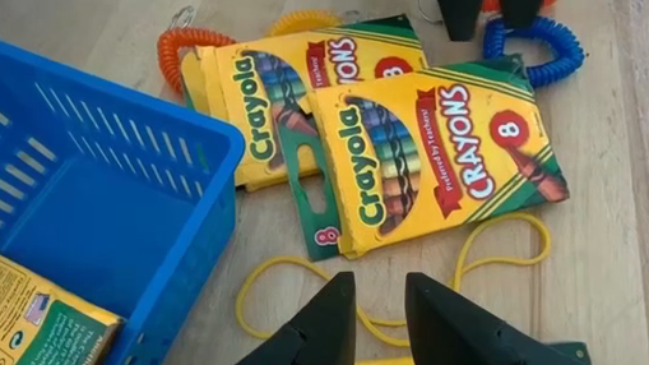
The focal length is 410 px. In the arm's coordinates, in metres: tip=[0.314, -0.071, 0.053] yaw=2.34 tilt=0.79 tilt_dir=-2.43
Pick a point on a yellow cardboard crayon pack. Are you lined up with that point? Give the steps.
Yellow cardboard crayon pack: pixel (437, 149)
Spot straight below the gripper: (362, 323)
Offset right in the picture ≈ 0.031 m
Offset up in the picture ≈ 0.066 m
Picture right, in the arm's axes = (cos(yaw), sin(yaw)) = (cos(2.34), sin(2.34)) = (-0.696, 0.718)
Picture up, in the arm's axes = (-sin(yaw), cos(yaw)) = (-0.718, -0.696)
Move = offset right × picture right + offset up × picture up = 0.031 × (-0.696, 0.718) + 0.066 × (-0.718, -0.696) = (-0.069, -0.024) m
Goal = tip + move = (0.314, -0.071) + (-0.069, -0.024) = (0.245, -0.095) m
Distance to move = √((-0.069)² + (-0.024)²) = 0.073 m
Lined up (within 0.02 m)? 0.073 ≥ 0.02, so no
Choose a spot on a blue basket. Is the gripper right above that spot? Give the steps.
Blue basket: pixel (83, 170)
Spot straight below the gripper: (362, 323)
Offset right in the picture ≈ -0.125 m
Offset up in the picture ≈ 0.068 m
Picture right, in the arm's axes = (cos(yaw), sin(yaw)) = (cos(2.34), sin(2.34)) = (-0.696, 0.718)
Picture up, in the arm's axes = (-sin(yaw), cos(yaw)) = (-0.718, -0.696)
Move = offset right × picture right + offset up × picture up = -0.125 × (-0.696, 0.718) + 0.068 × (-0.718, -0.696) = (0.038, -0.137) m
Goal = tip + move = (0.314, -0.071) + (0.038, -0.137) = (0.352, -0.208) m
Distance to move = √(0.038² + (-0.137)²) = 0.142 m
Lined up (within 0.02 m)? 0.142 ≥ 0.02, so no
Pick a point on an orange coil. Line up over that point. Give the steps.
Orange coil: pixel (180, 37)
Spot straight below the gripper: (362, 323)
Offset right in the picture ≈ -0.089 m
Offset up in the picture ≈ 0.137 m
Picture right, in the arm's axes = (cos(yaw), sin(yaw)) = (cos(2.34), sin(2.34)) = (-0.696, 0.718)
Picture up, in the arm's axes = (-sin(yaw), cos(yaw)) = (-0.718, -0.696)
Move = offset right × picture right + offset up × picture up = -0.089 × (-0.696, 0.718) + 0.137 × (-0.718, -0.696) = (-0.036, -0.159) m
Goal = tip + move = (0.314, -0.071) + (-0.036, -0.159) = (0.278, -0.230) m
Distance to move = √((-0.036)² + (-0.159)²) = 0.163 m
Lined up before the move (within 0.02 m)? 0.163 ≥ 0.02, so no
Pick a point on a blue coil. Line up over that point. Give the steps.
Blue coil: pixel (548, 31)
Spot straight below the gripper: (362, 323)
Offset right in the picture ≈ 0.101 m
Offset up in the picture ≈ 0.149 m
Picture right, in the arm's axes = (cos(yaw), sin(yaw)) = (cos(2.34), sin(2.34)) = (-0.696, 0.718)
Picture up, in the arm's axes = (-sin(yaw), cos(yaw)) = (-0.718, -0.696)
Move = offset right × picture right + offset up × picture up = 0.101 × (-0.696, 0.718) + 0.149 × (-0.718, -0.696) = (-0.177, -0.031) m
Goal = tip + move = (0.314, -0.071) + (-0.177, -0.031) = (0.137, -0.102) m
Distance to move = √((-0.177)² + (-0.031)²) = 0.180 m
Lined up before the move (within 0.02 m)? 0.180 ≥ 0.02, so no
